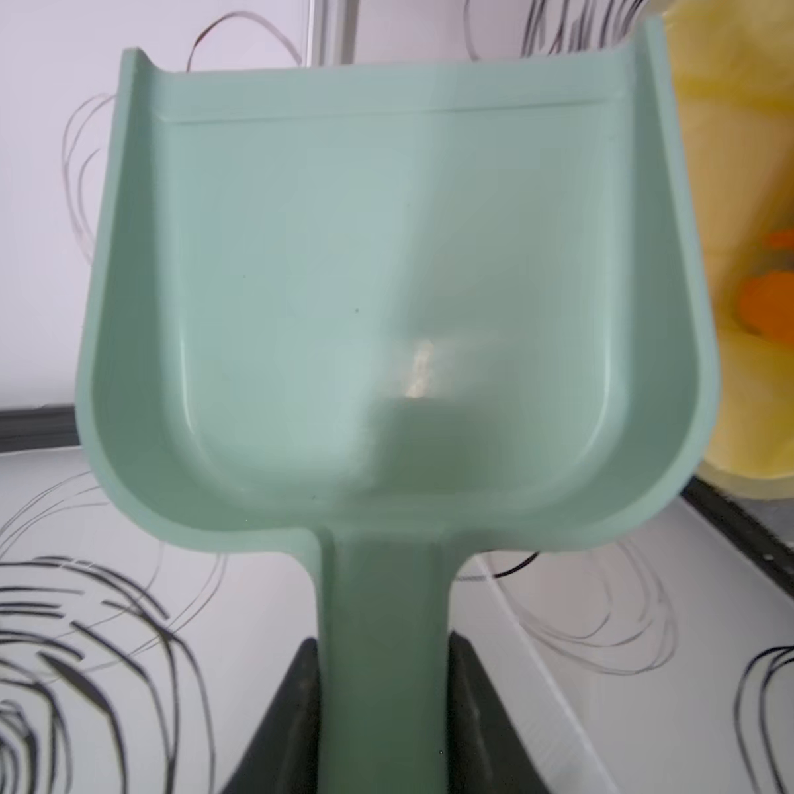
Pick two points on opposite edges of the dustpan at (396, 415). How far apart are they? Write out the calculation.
True size ≈ 13.6 cm
Endpoints: (79, 433), (716, 398)
Size in the image = √((716 - 79)² + (433 - 398)²) = 638 px
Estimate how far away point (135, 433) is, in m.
0.111
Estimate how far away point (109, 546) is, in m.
0.389
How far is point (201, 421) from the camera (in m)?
0.128
